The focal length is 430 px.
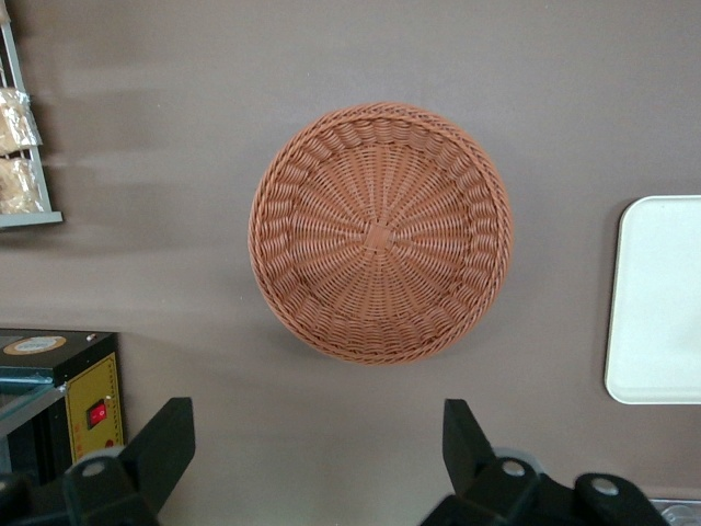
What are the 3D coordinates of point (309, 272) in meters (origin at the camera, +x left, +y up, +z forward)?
(0.054, -0.004, 0.525)

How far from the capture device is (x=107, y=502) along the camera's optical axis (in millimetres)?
89

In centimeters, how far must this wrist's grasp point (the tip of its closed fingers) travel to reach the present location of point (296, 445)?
46.9

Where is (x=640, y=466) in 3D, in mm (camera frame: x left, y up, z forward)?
(-386, -266, 569)

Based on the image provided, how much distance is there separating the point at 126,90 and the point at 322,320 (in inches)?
14.30

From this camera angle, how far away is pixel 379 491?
0.594 meters

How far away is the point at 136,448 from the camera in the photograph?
11.4 centimetres

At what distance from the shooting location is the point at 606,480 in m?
0.096

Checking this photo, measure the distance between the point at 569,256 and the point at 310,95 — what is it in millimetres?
369

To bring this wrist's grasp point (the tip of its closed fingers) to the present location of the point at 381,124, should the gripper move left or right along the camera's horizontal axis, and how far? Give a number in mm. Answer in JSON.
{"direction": "right", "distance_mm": 42}

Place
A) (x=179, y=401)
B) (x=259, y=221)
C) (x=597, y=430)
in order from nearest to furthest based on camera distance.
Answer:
(x=179, y=401) < (x=259, y=221) < (x=597, y=430)

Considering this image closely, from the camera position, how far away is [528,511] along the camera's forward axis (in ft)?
0.307

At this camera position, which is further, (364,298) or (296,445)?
(296,445)

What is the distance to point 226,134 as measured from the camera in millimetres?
511

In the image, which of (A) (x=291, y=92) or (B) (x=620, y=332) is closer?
(A) (x=291, y=92)

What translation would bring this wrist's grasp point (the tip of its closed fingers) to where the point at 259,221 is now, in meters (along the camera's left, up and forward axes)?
(0.093, 0.105, 0.311)

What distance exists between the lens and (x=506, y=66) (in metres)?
0.483

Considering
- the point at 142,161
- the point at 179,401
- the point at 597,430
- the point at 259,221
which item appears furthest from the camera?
the point at 597,430

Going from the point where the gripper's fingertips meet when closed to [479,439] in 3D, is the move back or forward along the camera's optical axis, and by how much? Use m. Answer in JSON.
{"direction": "back", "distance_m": 0.045}

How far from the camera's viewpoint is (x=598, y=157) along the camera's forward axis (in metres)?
0.497

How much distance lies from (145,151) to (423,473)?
0.558m

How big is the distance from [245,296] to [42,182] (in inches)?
10.83

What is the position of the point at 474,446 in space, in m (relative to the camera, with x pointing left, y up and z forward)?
(-0.033, -0.048, 0.115)

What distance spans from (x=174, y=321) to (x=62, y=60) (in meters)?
0.340

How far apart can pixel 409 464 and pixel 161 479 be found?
0.523m

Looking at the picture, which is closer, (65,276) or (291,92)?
(291,92)

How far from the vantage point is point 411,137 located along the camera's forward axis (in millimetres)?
473
